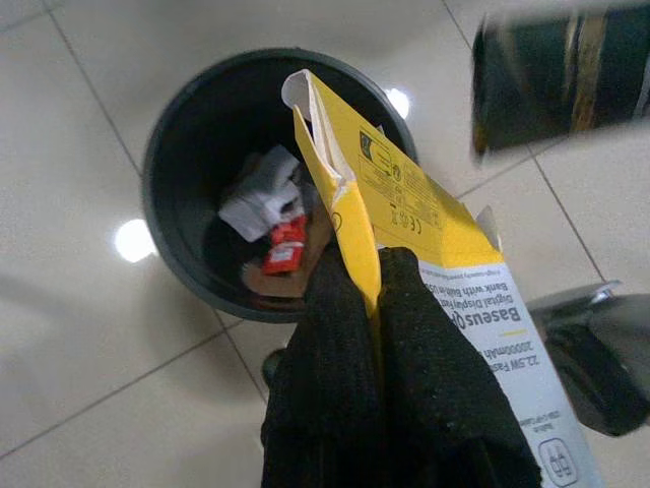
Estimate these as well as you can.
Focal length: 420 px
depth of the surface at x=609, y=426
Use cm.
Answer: 29.3 cm
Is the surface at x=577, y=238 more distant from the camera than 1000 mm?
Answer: no
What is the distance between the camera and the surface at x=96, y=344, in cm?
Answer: 60.2 cm
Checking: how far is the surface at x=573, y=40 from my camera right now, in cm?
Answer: 11.3 cm
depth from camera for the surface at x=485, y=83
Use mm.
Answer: 118 mm
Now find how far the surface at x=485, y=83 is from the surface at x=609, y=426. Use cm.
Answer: 29.4 cm
